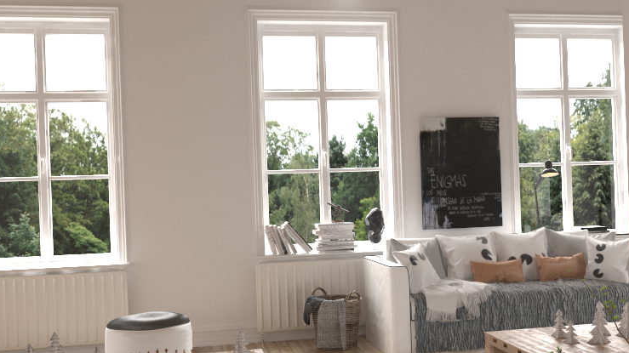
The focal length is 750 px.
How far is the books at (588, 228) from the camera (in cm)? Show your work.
Opposite edges: (574, 228), (607, 228)
Real size ≈ 28.6 cm
Apparent size = 607 − 574 = 33 px
Distance = focal length × real size / apparent size = 750 × 28.6 / 33 = 650.0 cm
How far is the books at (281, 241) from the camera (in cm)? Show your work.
Opposite edges: (277, 226), (285, 254)
Real size ≈ 23.2 cm
Apparent size = √((285 − 277)² + (254 − 226)²) = 29 px
Distance = focal length × real size / apparent size = 750 × 23.2 / 29 = 600.0 cm
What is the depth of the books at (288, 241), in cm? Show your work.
Opposite edges: (281, 226), (293, 254)
Real size ≈ 24.4 cm
Apparent size = √((293 − 281)² + (254 − 226)²) = 30 px
Distance = focal length × real size / apparent size = 750 × 24.4 / 30 = 610.0 cm
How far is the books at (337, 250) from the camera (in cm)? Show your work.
Opposite edges: (317, 251), (354, 250)
Real size ≈ 29.7 cm
Apparent size = √((354 − 317)² + (251 − 250)²) = 37 px
Distance = focal length × real size / apparent size = 750 × 29.7 / 37 = 602.0 cm
